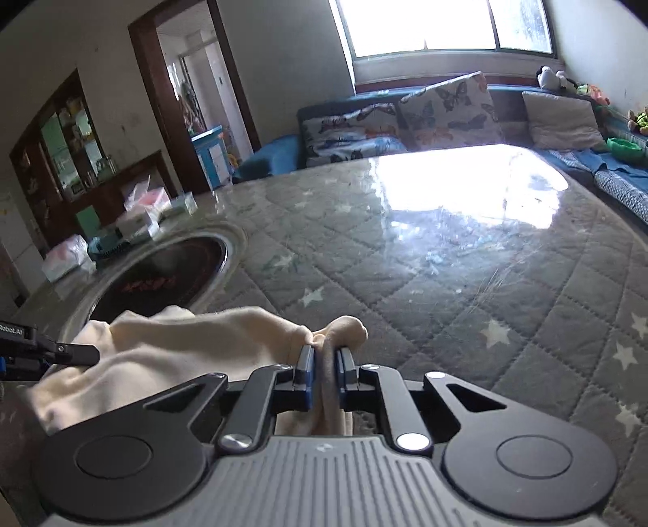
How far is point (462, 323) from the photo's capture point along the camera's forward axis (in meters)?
0.183

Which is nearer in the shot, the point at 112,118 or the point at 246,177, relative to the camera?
the point at 246,177

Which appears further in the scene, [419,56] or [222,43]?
[419,56]

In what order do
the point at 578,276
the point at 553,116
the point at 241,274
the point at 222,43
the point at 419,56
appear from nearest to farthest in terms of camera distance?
the point at 578,276 < the point at 241,274 < the point at 553,116 < the point at 222,43 < the point at 419,56

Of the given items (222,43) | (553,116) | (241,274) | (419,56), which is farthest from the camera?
(419,56)

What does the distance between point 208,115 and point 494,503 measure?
4.818 metres

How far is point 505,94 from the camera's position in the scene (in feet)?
4.634

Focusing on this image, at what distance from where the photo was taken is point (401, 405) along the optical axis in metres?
0.071

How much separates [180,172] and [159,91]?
79.4cm

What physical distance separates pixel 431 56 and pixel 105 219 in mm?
3225

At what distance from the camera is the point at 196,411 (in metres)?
0.066

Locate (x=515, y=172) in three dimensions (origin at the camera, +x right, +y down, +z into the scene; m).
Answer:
(0.281, -0.161, 0.357)

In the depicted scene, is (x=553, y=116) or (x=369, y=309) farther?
(x=553, y=116)

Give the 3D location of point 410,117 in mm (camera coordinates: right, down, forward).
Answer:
(531, -1008, 1600)

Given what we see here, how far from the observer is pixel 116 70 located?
1.715m

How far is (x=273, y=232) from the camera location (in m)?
0.368

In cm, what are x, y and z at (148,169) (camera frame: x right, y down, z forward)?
(-154.3, -98.0, 217.4)

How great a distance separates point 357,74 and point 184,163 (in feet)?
5.624

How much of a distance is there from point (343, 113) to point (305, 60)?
19.84 inches

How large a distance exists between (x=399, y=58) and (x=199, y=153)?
222.0cm

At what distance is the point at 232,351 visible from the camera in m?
0.175

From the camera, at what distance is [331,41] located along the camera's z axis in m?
1.567

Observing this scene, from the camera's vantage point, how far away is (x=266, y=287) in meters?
0.272
